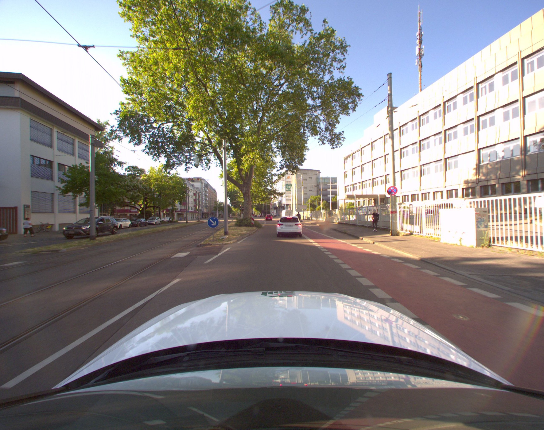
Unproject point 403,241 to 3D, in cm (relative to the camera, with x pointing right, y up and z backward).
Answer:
(665, -132, -1020)

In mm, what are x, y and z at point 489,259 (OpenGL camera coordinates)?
(6529, -1331, -6018)

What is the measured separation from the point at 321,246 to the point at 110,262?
824cm

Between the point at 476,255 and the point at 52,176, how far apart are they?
37.1 meters

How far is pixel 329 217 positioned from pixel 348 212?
28.2ft

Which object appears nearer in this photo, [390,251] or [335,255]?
[335,255]

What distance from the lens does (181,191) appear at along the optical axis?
54.5m

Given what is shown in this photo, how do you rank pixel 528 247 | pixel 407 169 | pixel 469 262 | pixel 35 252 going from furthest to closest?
pixel 407 169
pixel 35 252
pixel 528 247
pixel 469 262

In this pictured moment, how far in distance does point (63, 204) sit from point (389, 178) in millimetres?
57856

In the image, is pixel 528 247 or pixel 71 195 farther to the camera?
pixel 71 195

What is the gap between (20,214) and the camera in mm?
20582

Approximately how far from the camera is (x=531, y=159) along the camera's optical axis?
23400 millimetres

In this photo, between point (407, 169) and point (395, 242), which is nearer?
point (395, 242)

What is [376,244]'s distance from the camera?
1047 cm

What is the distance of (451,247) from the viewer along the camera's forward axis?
798 cm

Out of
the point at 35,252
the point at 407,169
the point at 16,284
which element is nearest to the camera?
the point at 16,284

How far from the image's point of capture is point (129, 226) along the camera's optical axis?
3030cm

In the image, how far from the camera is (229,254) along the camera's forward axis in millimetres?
7758

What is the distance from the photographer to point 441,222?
30.9 feet

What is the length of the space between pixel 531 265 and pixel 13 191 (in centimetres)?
3573

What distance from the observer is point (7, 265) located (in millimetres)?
7003

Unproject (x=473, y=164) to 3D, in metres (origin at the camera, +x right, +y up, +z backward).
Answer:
(29.86, 7.38, -29.66)

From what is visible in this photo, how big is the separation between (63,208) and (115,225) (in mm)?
13645
